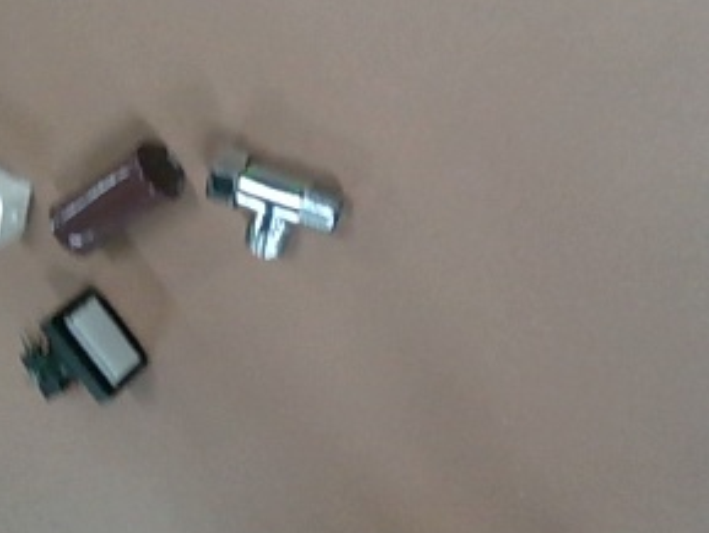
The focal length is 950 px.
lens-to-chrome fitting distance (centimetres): 41.1
